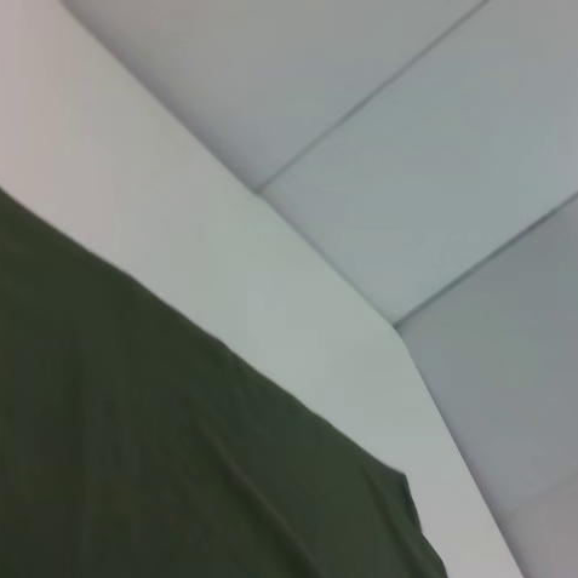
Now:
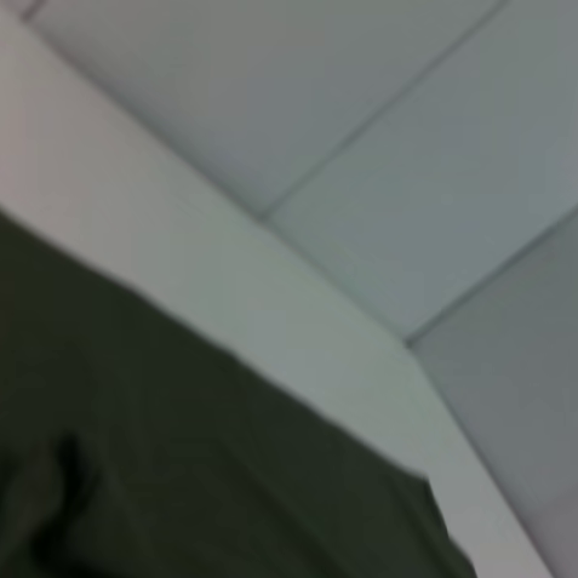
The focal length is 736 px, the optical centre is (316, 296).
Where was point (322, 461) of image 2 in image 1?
[304, 451]
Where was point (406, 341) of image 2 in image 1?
[394, 324]
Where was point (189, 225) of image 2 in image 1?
[186, 207]
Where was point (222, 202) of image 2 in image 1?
[220, 181]
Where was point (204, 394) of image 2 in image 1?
[192, 385]
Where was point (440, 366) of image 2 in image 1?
[426, 351]
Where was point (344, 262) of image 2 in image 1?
[339, 244]
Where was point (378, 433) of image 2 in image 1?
[360, 420]
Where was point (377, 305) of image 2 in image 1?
[368, 288]
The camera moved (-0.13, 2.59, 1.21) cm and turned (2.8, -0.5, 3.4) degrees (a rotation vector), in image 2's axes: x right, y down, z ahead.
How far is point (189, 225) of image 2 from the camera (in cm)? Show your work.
Match in image 1: (186, 207)
Lens distortion: small
Without the rotation = (186, 207) rotated by (-2.8, 0.5, -3.4) degrees = (189, 251)
Parallax in y = 251 - 225 = 26 px
Pixels from centre = 251 - 296 = -45 px
Depth = (focal length * move down - pixels from centre * move ahead) / parallax = (736 * 2.59 - (-45) * 1.21) / 26 = (1906.24 - (-54.45)) / 26 = 1960.69 / 26 = 75.4 cm
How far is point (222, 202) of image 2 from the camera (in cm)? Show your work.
Match in image 1: (220, 181)
Lens distortion: small
Without the rotation = (220, 181) rotated by (-2.8, 0.5, -3.4) degrees = (222, 223)
Parallax in y = 223 - 202 = 21 px
Pixels from centre = 223 - 296 = -73 px
Depth = (focal length * move down - pixels from centre * move ahead) / parallax = (736 * 2.59 - (-73) * 1.21) / 21 = (1906.24 - (-88.33)) / 21 = 1994.57 / 21 = 95.0 cm
